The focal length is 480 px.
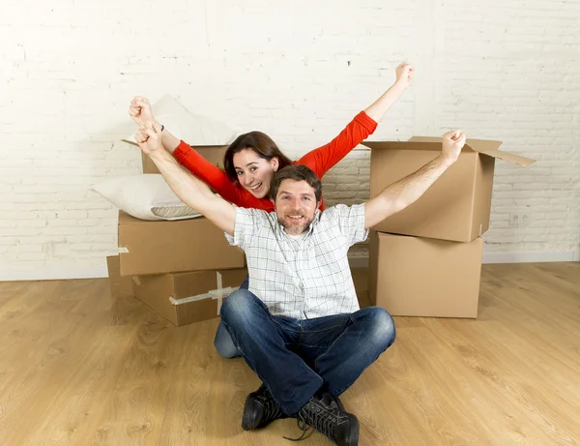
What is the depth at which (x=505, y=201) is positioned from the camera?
11.0 feet

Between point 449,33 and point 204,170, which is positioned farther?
point 449,33

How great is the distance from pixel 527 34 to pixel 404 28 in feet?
2.69

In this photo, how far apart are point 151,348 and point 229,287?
490mm

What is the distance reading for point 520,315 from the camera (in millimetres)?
2363

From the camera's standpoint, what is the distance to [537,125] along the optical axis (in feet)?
10.6

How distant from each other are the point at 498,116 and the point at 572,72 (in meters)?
0.56

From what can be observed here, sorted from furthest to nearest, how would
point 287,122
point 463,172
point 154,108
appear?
point 287,122
point 154,108
point 463,172

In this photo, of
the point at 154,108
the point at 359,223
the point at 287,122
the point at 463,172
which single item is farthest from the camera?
the point at 287,122

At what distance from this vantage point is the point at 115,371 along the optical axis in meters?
1.81

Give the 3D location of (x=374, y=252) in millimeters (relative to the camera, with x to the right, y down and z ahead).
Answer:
(427, 146, 2447)

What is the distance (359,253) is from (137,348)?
172cm

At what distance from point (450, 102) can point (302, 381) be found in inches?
92.8

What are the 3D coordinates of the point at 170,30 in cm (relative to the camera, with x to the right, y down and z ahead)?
(-70, -113, 284)

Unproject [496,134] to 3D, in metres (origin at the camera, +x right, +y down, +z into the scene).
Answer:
(1.37, -0.58, 3.22)

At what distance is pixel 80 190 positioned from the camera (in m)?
2.96

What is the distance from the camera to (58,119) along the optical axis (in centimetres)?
285

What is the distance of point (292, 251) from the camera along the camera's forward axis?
1539 millimetres

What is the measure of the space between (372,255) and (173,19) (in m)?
1.78

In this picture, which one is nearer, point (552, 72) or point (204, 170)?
point (204, 170)

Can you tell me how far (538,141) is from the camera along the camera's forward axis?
326 cm

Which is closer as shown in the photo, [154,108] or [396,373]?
[396,373]

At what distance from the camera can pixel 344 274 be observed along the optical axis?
1.58 meters
